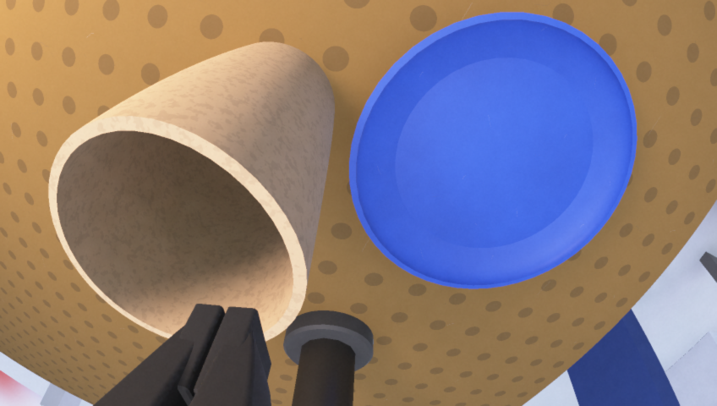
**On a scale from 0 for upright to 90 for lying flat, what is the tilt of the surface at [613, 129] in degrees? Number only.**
63

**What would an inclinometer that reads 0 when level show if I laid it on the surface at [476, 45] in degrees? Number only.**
23

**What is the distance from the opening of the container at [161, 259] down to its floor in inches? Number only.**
5.5

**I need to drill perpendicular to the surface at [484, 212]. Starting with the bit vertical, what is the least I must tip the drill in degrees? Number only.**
0

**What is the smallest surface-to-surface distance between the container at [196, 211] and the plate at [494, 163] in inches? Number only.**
0.5

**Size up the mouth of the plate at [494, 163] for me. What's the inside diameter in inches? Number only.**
7.9

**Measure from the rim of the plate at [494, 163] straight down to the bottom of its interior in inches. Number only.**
0.7

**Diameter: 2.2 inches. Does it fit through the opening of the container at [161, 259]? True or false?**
true

